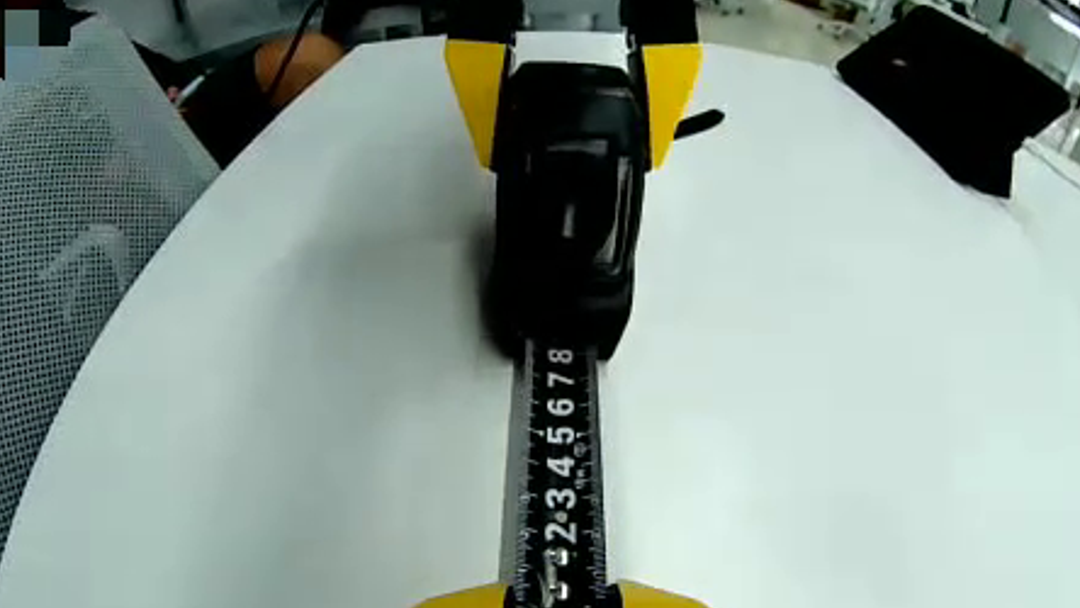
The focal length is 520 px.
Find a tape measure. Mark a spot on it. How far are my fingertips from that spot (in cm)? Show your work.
Where the fingertips would meet: pixel (579, 568), depth ≈ 12.5 cm
Tape measure: pixel (560, 509), depth ≈ 13.1 cm
Ahead = object depth - fingertip depth = 13.1 - 12.5 = 0.6 cm
Right of the fingertips ≈ -0.5 cm
Down from the fingertips ≈ -1.5 cm
Straight-line distance = √(ahead² + right² + down²) = √(0.6² + (-0.5)² + (-1.5)²) = 1.7 cm
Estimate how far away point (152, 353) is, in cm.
17.6
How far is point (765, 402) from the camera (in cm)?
17.3
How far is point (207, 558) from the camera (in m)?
0.124
